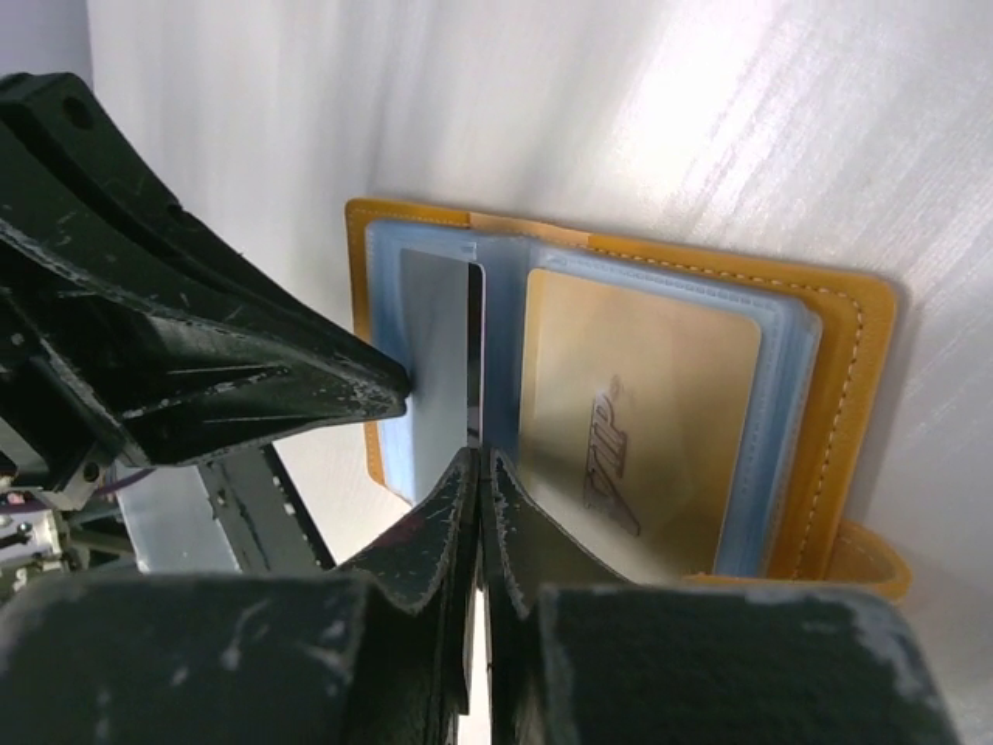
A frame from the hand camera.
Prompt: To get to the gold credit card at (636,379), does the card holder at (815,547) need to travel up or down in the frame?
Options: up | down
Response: up

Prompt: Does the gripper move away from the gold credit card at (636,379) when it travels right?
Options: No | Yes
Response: No

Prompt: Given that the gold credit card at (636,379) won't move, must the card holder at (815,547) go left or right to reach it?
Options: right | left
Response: left

